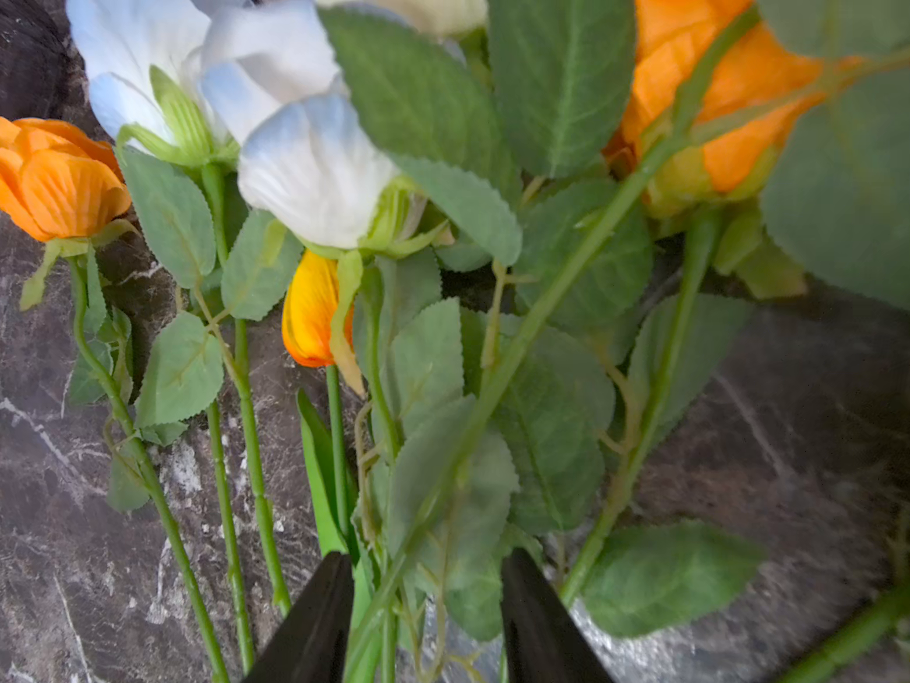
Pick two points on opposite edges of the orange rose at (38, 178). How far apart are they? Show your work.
Real span: about 5.6 cm
Edges: (11, 217), (75, 127)
Span in pixels = sqrt((75 - 11)^2 + (217 - 127)^2) = 110 px
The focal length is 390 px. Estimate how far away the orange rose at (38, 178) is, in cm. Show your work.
Depth = focal length * real span / span in pixels = 390 * 5.6 / 110 = 19.9 cm
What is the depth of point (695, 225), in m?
0.107
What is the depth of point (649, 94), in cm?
9.4
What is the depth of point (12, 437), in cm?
28.8
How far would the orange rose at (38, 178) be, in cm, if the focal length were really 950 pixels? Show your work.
Depth = focal length * real span / span in pixels = 950 * 5.6 / 110 = 48.4 cm
